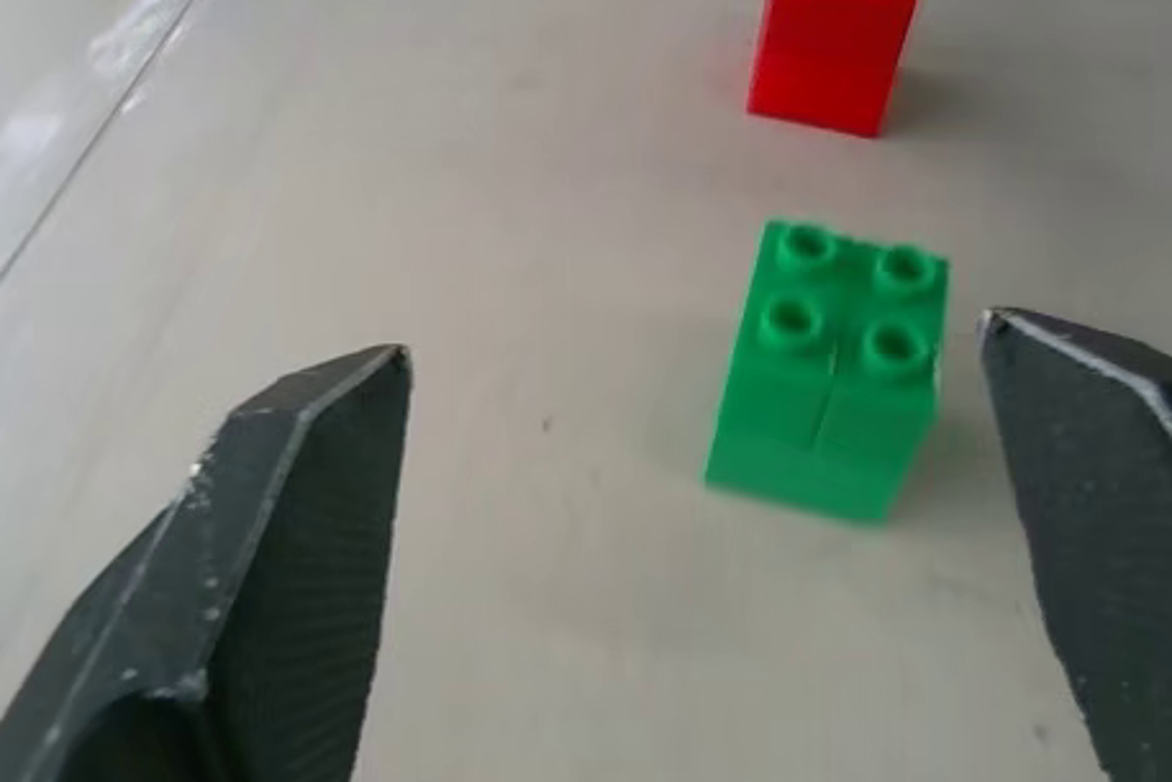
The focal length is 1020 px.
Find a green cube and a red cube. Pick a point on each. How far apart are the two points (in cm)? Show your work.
Green cube: pixel (834, 367), depth ~ 15.3 cm
Red cube: pixel (839, 19), depth ~ 21.7 cm
Difference across the image ~ 7.4 cm
Depth difference = 21.7 - 15.3 = 6.4 cm
Straight-line distance = sqrt(difference across the image**2 + depth difference**2) = sqrt(7.4**2 + 6.4**2) = 9.8 cm
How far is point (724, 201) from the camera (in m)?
0.224
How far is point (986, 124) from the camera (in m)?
0.240
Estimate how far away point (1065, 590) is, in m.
0.086
